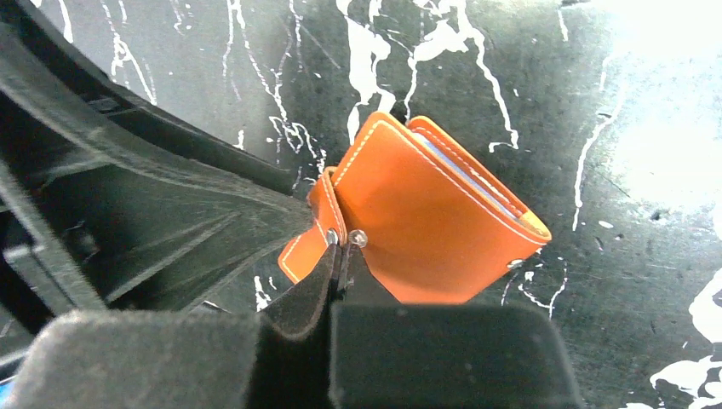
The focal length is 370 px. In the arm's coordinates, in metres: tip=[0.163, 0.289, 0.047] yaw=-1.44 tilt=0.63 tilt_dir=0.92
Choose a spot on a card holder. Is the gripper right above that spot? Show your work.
Card holder: at (409, 191)
Going straight down, the gripper lands at: (356, 238)
Error right in the picture ~ 0.021 m
Error up in the picture ~ 0.025 m
Picture right, in the arm's axes = (cos(yaw), sin(yaw)) = (cos(-1.44), sin(-1.44)) = (0.130, -0.991)
Picture up, in the arm's axes = (-sin(yaw), cos(yaw)) = (0.991, 0.130)
Move = error right * picture right + error up * picture up = 0.021 * (0.130, -0.991) + 0.025 * (0.991, 0.130) = (0.028, -0.018) m
Target = tip + move = (0.163, 0.289) + (0.028, -0.018) = (0.191, 0.271) m
Distance to move = sqrt(0.028**2 + (-0.018)**2) = 0.033 m
Lined up (within 0.02 m)? 0.033 >= 0.02, so no
